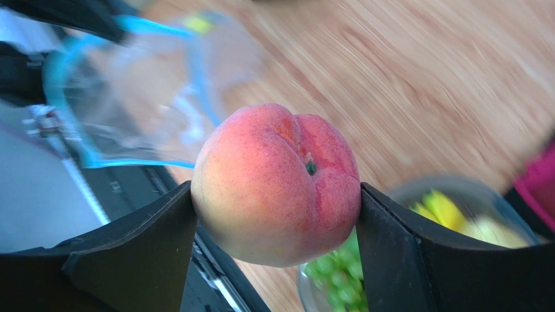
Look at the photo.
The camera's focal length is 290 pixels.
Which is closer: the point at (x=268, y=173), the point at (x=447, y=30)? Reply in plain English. Between the point at (x=268, y=173) and the point at (x=447, y=30), the lens is nearest to the point at (x=268, y=173).
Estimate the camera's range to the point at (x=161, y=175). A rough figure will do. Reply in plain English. The camera is separated from the point at (x=161, y=175) by 0.50 metres.
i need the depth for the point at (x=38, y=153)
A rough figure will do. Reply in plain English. The distance from the camera to the point at (x=38, y=153) is 0.57 metres.
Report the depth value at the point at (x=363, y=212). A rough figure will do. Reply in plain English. The distance from the camera to the point at (x=363, y=212) comes out to 0.13 metres.
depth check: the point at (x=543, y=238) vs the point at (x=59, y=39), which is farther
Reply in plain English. Of the two, the point at (x=543, y=238) and the point at (x=59, y=39), the farther is the point at (x=59, y=39).
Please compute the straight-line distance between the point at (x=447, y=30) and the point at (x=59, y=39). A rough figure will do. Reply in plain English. Measured in 3D, the distance from the point at (x=447, y=30) to the point at (x=59, y=39) is 0.70 metres.
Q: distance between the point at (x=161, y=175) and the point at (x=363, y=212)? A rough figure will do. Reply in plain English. A straight line from the point at (x=161, y=175) to the point at (x=363, y=212) would be 0.44 metres long.
